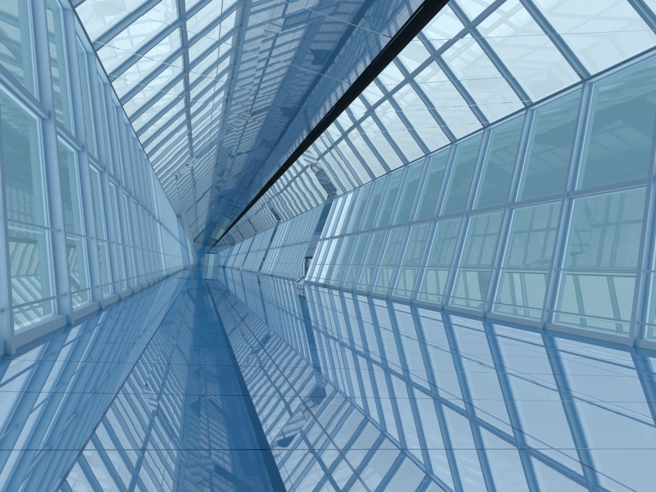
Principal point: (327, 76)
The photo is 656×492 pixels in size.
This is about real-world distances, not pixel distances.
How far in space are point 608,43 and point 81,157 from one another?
821cm

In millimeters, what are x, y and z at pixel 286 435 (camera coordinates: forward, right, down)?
(2403, -183, 1590)

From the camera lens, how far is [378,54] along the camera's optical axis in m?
7.84

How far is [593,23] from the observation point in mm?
7311

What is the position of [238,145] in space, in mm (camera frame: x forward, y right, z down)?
(15244, -2512, 1933)

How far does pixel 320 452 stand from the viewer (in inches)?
87.1

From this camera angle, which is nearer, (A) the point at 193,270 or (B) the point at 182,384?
(B) the point at 182,384

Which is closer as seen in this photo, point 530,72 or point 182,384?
point 182,384

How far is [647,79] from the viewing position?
4834 centimetres

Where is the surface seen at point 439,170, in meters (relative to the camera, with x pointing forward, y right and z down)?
(37.69, 7.77, 6.51)

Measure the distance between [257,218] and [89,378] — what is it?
1409 inches

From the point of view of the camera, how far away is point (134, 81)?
39.1ft

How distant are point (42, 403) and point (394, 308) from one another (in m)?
10.0

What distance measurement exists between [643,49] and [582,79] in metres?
1.61

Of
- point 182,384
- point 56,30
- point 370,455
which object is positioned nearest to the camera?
point 370,455

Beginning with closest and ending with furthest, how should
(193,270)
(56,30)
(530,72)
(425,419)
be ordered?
(425,419)
(530,72)
(56,30)
(193,270)

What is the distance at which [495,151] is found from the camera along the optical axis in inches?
1576

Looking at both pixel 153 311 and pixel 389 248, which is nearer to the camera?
pixel 153 311

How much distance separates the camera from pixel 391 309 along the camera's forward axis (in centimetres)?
1122

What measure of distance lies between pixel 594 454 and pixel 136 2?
7391 mm

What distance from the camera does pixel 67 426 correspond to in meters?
2.34

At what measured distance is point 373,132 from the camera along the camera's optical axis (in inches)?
508

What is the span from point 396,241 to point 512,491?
33302mm
